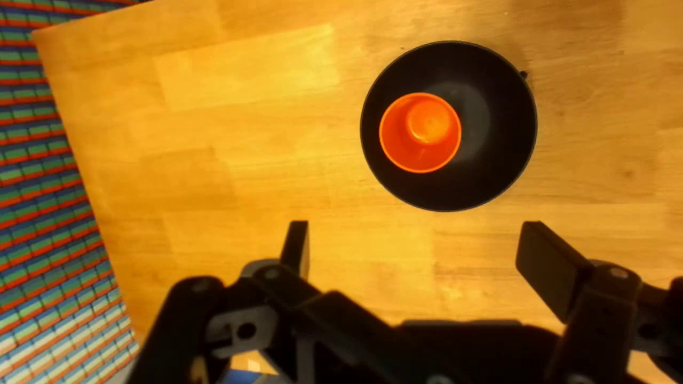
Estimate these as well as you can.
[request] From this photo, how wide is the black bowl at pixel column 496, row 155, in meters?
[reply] About 0.172 meters across.
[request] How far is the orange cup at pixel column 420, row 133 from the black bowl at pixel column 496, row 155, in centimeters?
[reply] About 8.8 centimeters.
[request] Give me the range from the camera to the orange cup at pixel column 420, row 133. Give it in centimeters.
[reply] Close to 46.1 centimeters.
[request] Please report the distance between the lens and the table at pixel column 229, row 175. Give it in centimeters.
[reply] 57.0 centimeters.
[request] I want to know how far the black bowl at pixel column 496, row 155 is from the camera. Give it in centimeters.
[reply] Its depth is about 42.9 centimeters.
